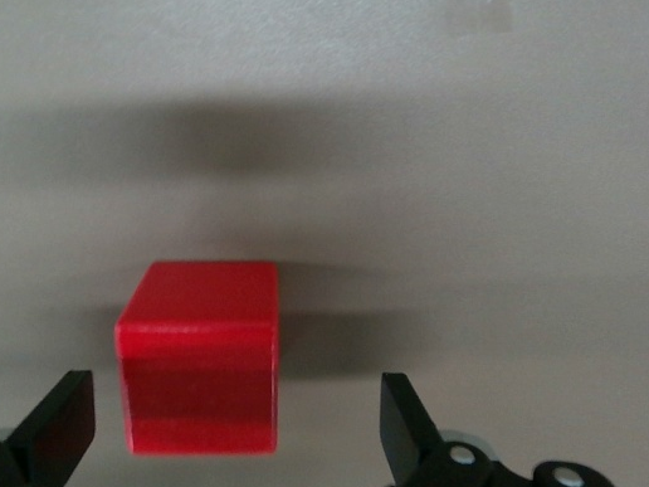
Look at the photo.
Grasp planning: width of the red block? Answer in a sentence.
Edge to edge, the red block spans 4.6 cm.
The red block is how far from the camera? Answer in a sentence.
The picture puts the red block at a depth of 13.9 cm.
